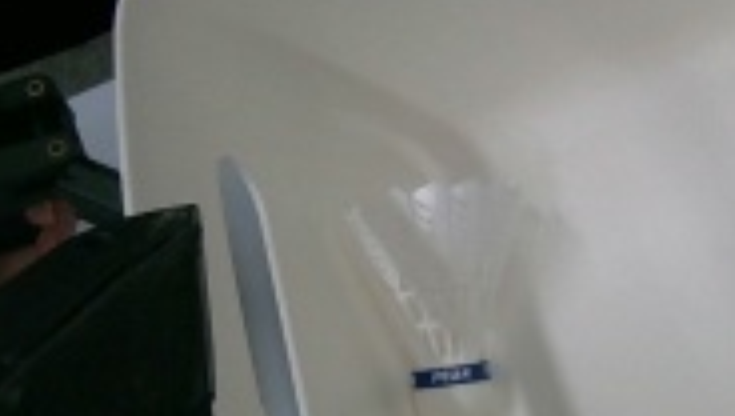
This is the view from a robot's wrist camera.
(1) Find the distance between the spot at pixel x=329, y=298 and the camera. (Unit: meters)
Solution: 0.271 m.
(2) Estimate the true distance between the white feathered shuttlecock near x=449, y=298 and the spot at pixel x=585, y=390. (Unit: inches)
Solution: 2.3 in
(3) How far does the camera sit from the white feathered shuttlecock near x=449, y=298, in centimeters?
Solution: Its depth is about 31.6 cm.
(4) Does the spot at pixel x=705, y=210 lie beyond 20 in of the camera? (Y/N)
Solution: N.
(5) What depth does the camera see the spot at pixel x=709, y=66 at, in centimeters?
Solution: The spot at pixel x=709, y=66 sits about 31.8 cm away.
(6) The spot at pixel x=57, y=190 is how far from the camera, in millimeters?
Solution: Approximately 272 mm.
